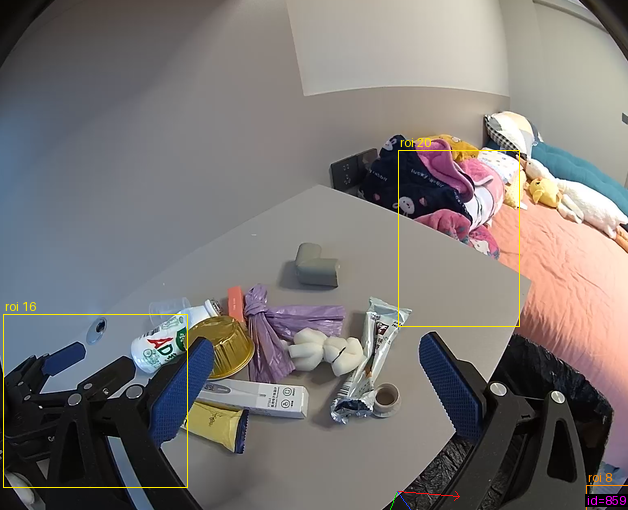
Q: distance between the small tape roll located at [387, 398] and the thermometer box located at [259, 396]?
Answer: Best guess: 5 inches.
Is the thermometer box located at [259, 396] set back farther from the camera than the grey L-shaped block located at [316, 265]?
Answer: no
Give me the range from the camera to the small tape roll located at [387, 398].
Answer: Roughly 7 inches from the viewpoint.
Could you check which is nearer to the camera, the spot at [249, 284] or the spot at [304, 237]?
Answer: Going with the spot at [249, 284].
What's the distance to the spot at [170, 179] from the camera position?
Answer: Approximately 14 inches.
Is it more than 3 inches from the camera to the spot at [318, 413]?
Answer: yes
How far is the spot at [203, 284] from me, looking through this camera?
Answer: About 15 inches.
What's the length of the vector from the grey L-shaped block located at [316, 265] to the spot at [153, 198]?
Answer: Estimated: 12 inches.
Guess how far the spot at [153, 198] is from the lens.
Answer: Close to 14 inches.
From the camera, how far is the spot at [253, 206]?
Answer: That's 20 inches.
